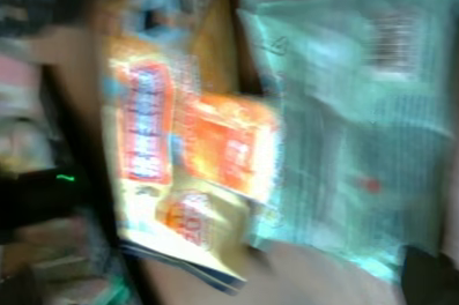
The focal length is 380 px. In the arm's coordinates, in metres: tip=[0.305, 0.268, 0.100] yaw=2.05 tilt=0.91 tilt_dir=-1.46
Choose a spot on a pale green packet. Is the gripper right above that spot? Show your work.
Pale green packet: at (353, 43)
Where the gripper would land: (393, 211)
Gap right in the image ≈ -0.019 m
Gap up in the image ≈ 0.071 m
Image right, in the arm's axes = (cos(yaw), sin(yaw)) = (cos(2.05), sin(2.05)) = (-0.461, 0.887)
Image up, in the arm's axes = (-sin(yaw), cos(yaw)) = (-0.887, -0.461)
Move = gap right * image right + gap up * image up = -0.019 * (-0.461, 0.887) + 0.071 * (-0.887, -0.461) = (-0.054, -0.050) m
Target = tip + move = (0.305, 0.268) + (-0.054, -0.050) = (0.251, 0.218) m
Distance to move = sqrt((-0.054)^2 + (-0.050)^2) = 0.074 m
Lined up (within 0.02 m)? 0.074 >= 0.02, so no
